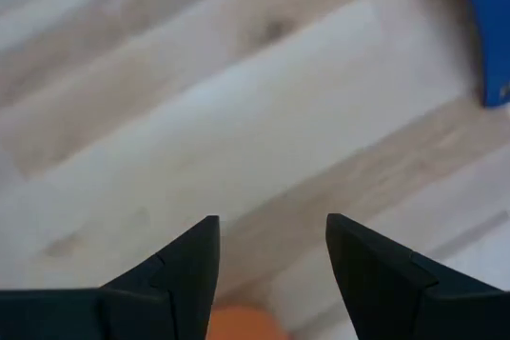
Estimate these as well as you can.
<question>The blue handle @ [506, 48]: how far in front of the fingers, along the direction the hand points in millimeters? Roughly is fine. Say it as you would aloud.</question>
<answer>One hundred thirteen millimetres</answer>
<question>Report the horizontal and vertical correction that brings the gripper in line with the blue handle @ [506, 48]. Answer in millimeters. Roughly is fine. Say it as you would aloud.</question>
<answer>One hundred fifty-six millimetres right, sixty-five millimetres up</answer>
